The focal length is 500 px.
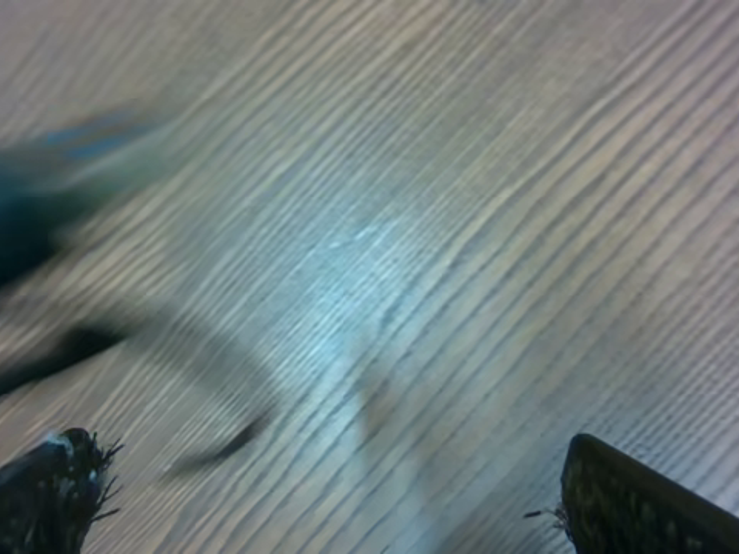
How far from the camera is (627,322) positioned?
0.239 metres

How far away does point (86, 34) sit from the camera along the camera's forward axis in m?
0.303

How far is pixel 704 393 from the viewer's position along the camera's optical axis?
0.759 ft

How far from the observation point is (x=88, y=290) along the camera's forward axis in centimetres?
28.0

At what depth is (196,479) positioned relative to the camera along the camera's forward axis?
0.843 ft

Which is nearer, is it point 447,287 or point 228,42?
point 447,287

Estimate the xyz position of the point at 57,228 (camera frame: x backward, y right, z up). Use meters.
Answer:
(-0.288, -0.188, 0.029)

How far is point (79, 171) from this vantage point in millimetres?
291

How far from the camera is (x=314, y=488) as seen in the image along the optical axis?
0.815ft

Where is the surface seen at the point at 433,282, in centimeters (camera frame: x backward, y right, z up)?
(-25.4, 3.2, -0.3)

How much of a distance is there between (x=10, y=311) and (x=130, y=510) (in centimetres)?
13.8

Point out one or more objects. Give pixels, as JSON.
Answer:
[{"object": "blurred dark strand", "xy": [245, 436]}]

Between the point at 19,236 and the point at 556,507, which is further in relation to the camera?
the point at 19,236

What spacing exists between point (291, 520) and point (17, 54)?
1.095 ft

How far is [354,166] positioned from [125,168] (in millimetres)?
138

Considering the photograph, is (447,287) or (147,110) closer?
(447,287)

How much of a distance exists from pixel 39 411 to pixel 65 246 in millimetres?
96

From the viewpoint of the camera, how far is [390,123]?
0.877 feet
